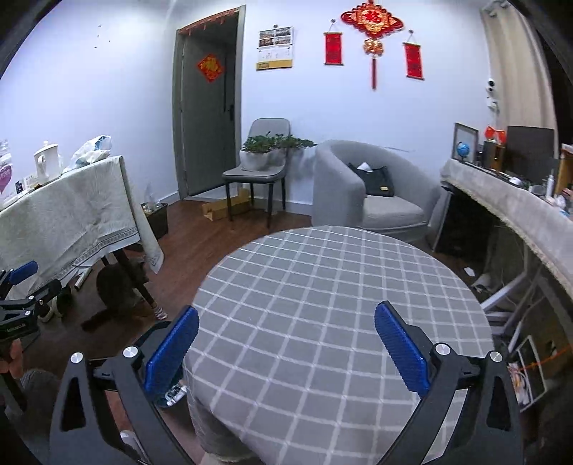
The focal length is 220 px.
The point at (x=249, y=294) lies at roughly 12.4 inches from the camera.
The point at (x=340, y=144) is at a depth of 53.2 inches.
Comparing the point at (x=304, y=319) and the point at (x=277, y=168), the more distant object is the point at (x=277, y=168).
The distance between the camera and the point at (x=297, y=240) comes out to 18.1 inches.
